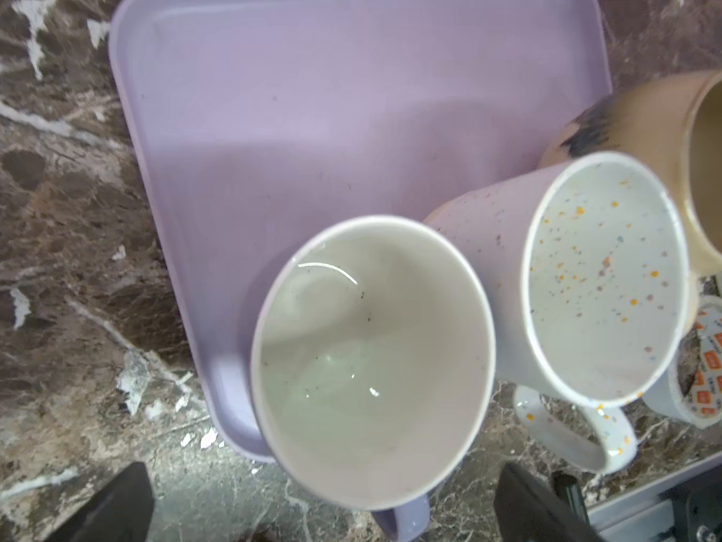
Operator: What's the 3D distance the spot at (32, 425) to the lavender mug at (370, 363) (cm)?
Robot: 15.7
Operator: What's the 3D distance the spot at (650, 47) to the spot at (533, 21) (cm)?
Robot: 12.3
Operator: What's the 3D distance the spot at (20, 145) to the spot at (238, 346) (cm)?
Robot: 12.8
